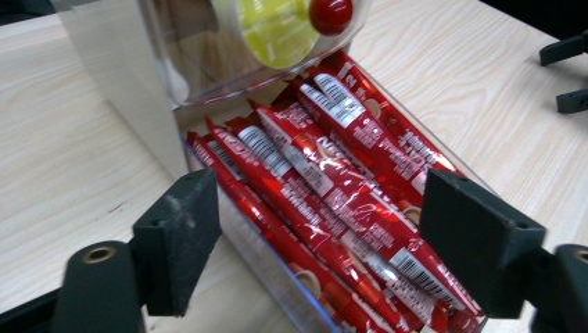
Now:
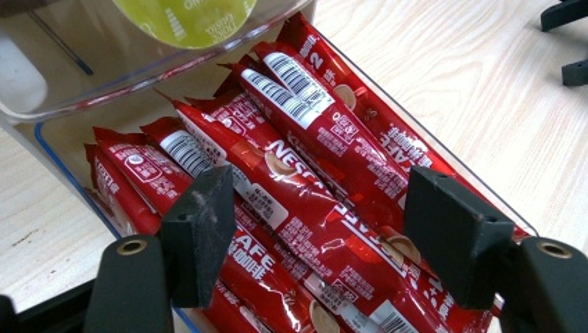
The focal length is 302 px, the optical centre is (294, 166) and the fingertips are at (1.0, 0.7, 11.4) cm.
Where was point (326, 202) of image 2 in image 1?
[359, 179]
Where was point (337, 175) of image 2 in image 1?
[367, 162]
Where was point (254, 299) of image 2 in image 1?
[310, 238]
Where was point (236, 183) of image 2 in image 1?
[296, 163]
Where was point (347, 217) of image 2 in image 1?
[374, 190]
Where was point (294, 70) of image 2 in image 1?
[336, 86]
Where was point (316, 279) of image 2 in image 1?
[351, 234]
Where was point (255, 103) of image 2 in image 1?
[307, 109]
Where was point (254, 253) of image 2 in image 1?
[310, 210]
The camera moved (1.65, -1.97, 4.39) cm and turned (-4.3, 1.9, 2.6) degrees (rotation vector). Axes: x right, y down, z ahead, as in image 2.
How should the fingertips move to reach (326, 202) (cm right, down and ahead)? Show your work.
Match in image 1: (359, 179)
Lens distortion: small
Corrected for the turn = (359, 179) rotated by (4.3, -1.9, -2.6) degrees = (349, 154)
Shift in y = 154 - 202 = -48 px
Pixels from centre = 154 - 166 = -12 px
Depth = (focal length * move down - pixels from centre * move ahead) / shift = (302 * (-1.97) - (-12) * 4.39) / (-48) = (-594.94 - (-52.68)) / (-48) = -542.26 / (-48) = 11.3 cm
Right of the camera = (x - centre x) * depth / focal length = (326 - 294) * 11.3 / 302 = 1.2 cm
Down from the camera = (y - centre y) * depth / focal length = (202 - 166) * 11.3 / 302 = 1.3 cm
Offset = (right, down, depth) - fingertips = (1.2, 1.3, 11.3) - (1.0, 0.7, 11.4) = (0.2, 0.6, -0.1) cm
Between the fingers? yes
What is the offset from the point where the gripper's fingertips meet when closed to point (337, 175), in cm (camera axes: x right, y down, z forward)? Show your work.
Match in image 1: (367, 162)
Lens distortion: small
Corrected for the turn = (367, 162) rotated by (4.3, -1.9, -2.6) degrees = (356, 136)
Shift in y = 136 - 175 = -39 px
Pixels from centre = 136 - 166 = -30 px
Depth = (focal length * move down - pixels from centre * move ahead) / shift = (302 * (-1.97) - (-30) * 4.39) / (-39) = (-594.94 - (-131.7)) / (-39) = -463.24 / (-39) = 11.9 cm
Right of the camera = (x - centre x) * depth / focal length = (337 - 294) * 11.9 / 302 = 1.7 cm
Down from the camera = (y - centre y) * depth / focal length = (175 - 166) * 11.9 / 302 = 0.4 cm
Offset = (right, down, depth) - fingertips = (1.7, 0.4, 11.9) - (1.0, 0.7, 11.4) = (0.7, -0.3, 0.5) cm
Between the fingers? maybe
